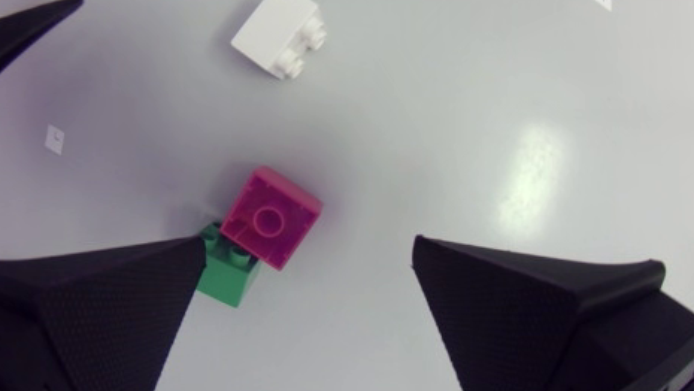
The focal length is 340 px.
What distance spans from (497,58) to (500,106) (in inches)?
0.91

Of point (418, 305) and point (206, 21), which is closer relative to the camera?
point (206, 21)

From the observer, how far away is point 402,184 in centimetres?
15.5

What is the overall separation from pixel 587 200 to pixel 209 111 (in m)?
0.206

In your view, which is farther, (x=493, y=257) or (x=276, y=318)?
(x=276, y=318)

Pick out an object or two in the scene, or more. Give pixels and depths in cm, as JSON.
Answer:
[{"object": "green brick", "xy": [227, 269], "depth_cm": 13.1}, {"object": "magenta-red brick", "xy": [270, 217], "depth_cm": 14.2}]

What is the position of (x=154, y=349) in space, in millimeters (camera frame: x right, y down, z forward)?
(-46, 40, 68)

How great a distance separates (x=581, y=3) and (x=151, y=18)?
0.777 ft

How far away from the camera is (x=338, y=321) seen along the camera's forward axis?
17.0cm

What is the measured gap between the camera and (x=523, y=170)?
0.153m

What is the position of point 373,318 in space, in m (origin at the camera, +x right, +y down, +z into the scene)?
(0.015, 0.064, 0.169)

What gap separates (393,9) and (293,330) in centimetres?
16.9

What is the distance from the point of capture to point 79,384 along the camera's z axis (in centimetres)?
3.9

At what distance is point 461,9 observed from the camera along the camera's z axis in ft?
0.450

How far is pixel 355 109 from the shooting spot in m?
0.148

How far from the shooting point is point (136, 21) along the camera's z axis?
138mm

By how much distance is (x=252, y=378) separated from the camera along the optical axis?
7.09 inches

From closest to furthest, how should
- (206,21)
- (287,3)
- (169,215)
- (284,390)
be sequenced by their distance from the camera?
1. (287,3)
2. (206,21)
3. (169,215)
4. (284,390)
